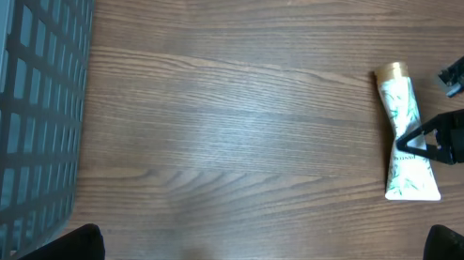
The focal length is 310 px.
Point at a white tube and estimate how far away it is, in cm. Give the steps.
Position in the image: (410, 180)
Endpoints: (401, 62), (413, 199)
Apparent span = √((413 - 401)² + (199 - 62)²) = 138 px
Physical span ≈ 20.9 cm
Depth = focal length × physical span / apparent span = 310 × 20.9 / 138 = 46.9 cm
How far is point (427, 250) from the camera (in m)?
0.09
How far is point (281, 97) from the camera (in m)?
0.46
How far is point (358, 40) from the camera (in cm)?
49.7
